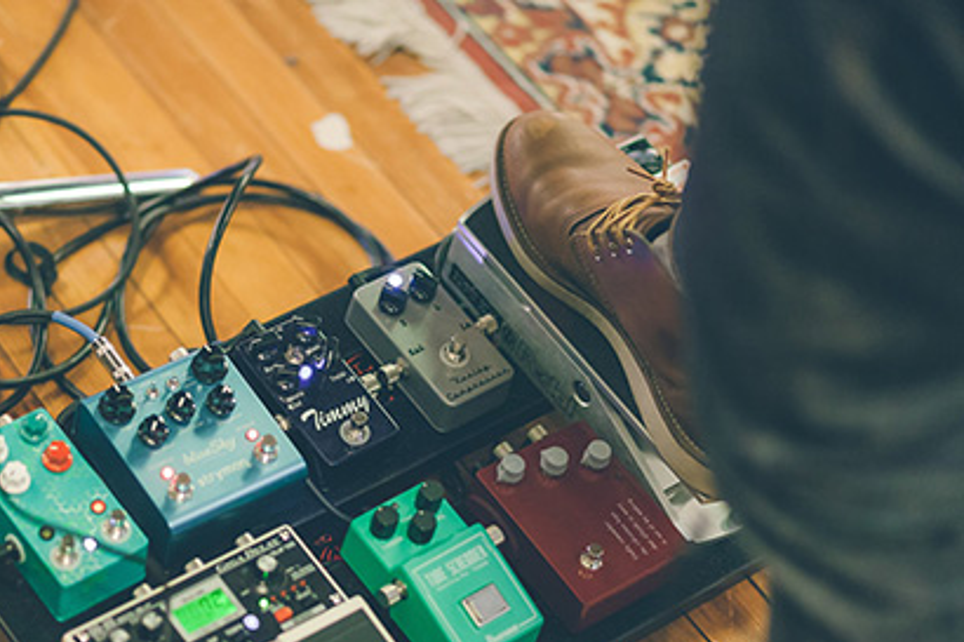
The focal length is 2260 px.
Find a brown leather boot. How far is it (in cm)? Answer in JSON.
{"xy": [605, 262], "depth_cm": 142.0}
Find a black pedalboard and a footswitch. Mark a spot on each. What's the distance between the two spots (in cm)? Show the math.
Black pedalboard: at (278, 551), depth ≈ 136.2 cm
Footswitch: at (186, 450), depth ≈ 138.2 cm
Offset in the image plane ≈ 8.3 cm
Depth offset = 138.2 − 136.2 = 2.0 cm
Straight-line distance = √(offset in the image plane² + depth offset²) = √(8.3² + 2.0²) = 8.5 cm
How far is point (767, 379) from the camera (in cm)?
98.1
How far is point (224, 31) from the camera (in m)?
1.766
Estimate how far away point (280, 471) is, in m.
1.384
